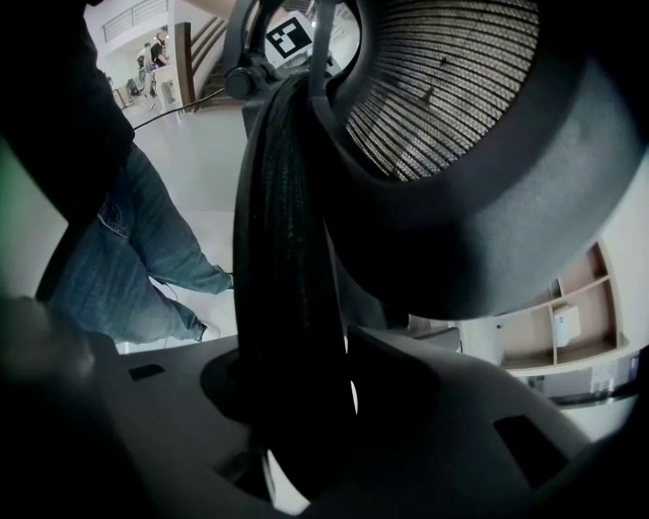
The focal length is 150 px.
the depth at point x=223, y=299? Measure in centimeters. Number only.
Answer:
86
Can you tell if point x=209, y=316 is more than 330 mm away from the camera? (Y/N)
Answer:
Y.
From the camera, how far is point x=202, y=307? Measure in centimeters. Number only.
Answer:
80
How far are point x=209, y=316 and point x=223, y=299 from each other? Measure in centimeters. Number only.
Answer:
14
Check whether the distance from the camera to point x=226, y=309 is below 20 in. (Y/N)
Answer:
N.
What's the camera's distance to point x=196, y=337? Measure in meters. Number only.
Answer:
0.66
